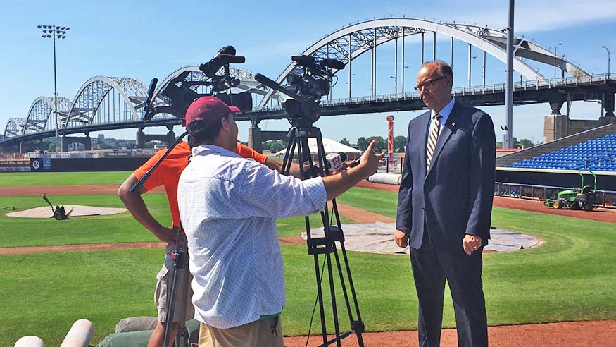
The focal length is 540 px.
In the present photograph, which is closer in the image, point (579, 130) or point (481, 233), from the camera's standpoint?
point (481, 233)

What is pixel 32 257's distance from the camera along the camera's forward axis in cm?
992

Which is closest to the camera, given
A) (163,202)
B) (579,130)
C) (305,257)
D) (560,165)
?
(305,257)

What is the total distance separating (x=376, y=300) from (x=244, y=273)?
4516 millimetres

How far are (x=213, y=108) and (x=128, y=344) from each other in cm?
240

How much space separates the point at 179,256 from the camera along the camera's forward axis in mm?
3059

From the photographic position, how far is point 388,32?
72812 millimetres

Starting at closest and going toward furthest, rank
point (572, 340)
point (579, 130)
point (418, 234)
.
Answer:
point (418, 234) < point (572, 340) < point (579, 130)

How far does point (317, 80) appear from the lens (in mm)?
3541

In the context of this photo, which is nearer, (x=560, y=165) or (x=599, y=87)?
(x=560, y=165)

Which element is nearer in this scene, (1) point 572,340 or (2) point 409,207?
(2) point 409,207

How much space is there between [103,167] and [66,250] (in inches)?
1891

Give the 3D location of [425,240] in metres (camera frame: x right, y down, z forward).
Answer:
(0.79, 0.45, 3.61)

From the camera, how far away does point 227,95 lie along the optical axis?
376 centimetres

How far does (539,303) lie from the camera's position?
21.2 ft

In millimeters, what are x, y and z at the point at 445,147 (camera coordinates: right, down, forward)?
(896, -172, 3512)

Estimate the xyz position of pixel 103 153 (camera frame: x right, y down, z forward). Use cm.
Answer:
(-2757, -270, 7244)

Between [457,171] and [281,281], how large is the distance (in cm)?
147

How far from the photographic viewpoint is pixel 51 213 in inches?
679

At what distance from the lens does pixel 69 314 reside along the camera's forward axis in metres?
6.12

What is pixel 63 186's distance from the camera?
32.5 meters

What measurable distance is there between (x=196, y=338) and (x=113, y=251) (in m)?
6.99

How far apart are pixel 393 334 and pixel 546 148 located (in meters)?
29.9
